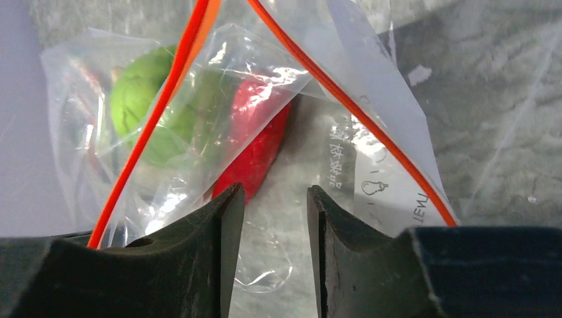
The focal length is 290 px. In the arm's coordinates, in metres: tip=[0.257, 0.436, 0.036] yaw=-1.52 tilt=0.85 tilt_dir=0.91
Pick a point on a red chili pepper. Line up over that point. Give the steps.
Red chili pepper: pixel (258, 97)
Going straight down, the gripper lands at: (304, 178)
Gap right in the image ≈ -0.017 m
Gap up in the image ≈ 0.046 m
Image right, in the arm's axes = (cos(yaw), sin(yaw)) = (cos(-1.52), sin(-1.52)) = (0.051, -0.999)
Image up, in the arm's axes = (-sin(yaw), cos(yaw)) = (0.999, 0.051)
Move = gap right * image right + gap up * image up = -0.017 * (0.051, -0.999) + 0.046 * (0.999, 0.051) = (0.045, 0.019) m
New position = tip + move = (0.257, 0.436) + (0.045, 0.019) = (0.302, 0.455) m
Distance to move = sqrt(0.045^2 + 0.019^2) = 0.049 m
Lined up already (within 0.02 m)? 0.049 >= 0.02, so no
